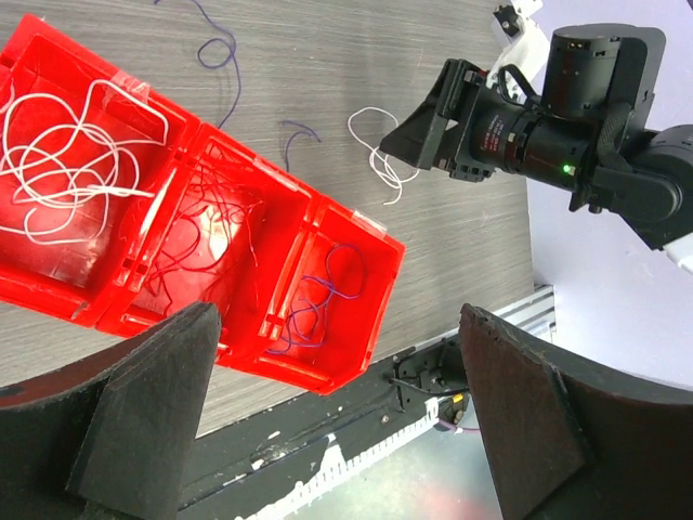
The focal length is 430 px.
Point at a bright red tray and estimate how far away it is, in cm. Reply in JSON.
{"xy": [232, 233], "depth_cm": 42.4}
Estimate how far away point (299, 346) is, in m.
0.470
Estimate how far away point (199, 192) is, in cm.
40.1
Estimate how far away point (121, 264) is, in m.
0.297
